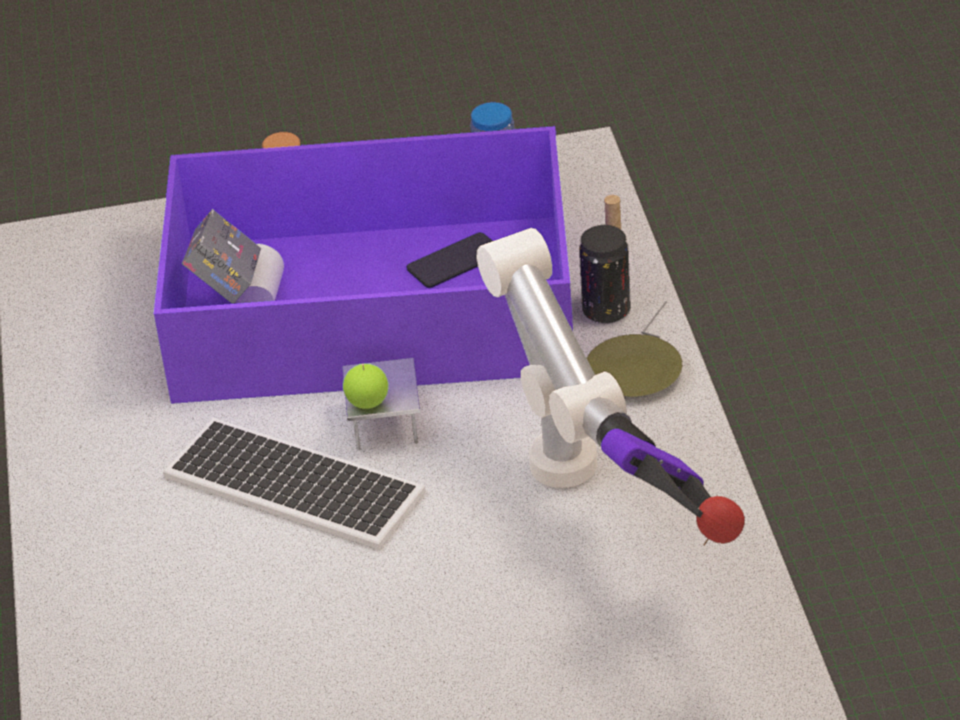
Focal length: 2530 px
Tell me the distance between the plate near 637,363 and the phone near 448,261.
Answer:
0.39m
how wide would u say the jar near 604,274 is
Answer:
0.07m
